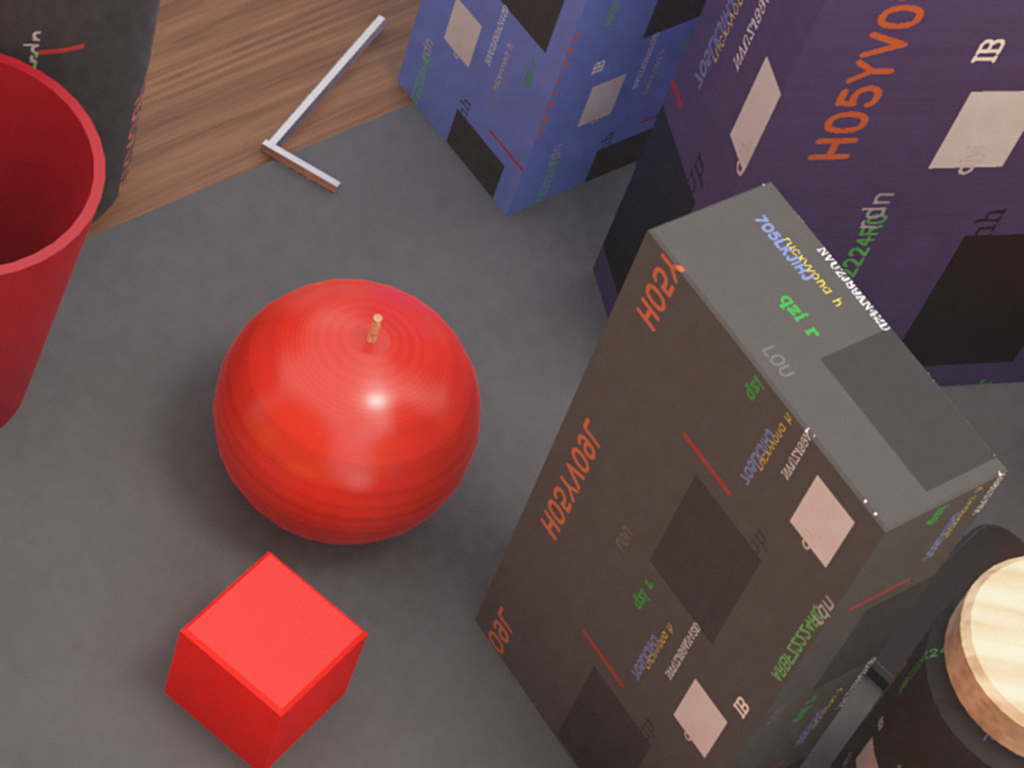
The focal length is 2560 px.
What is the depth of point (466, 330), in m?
0.82
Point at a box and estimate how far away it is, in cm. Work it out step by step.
Position in the image: (730, 504)
Edge pixels: (571, 402), (894, 630)
Span in the image = √((894 − 571)² + (630 − 402)²) = 395 px
True span ≈ 10.2 cm
Depth = focal length × true span / span in the image = 2560 × 10.2 / 395 = 66.1 cm
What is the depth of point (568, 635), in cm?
71.5
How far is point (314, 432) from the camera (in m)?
0.71
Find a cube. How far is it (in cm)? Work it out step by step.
Position in the image: (264, 662)
Edge pixels: (206, 727), (320, 594)
Span in the image = √((320 − 206)² + (727 − 594)²) = 175 px
True span ≈ 5.0 cm
Depth = focal length × true span / span in the image = 2560 × 5.0 / 175 = 73.1 cm
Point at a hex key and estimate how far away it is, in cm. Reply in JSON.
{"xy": [309, 105], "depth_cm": 85.8}
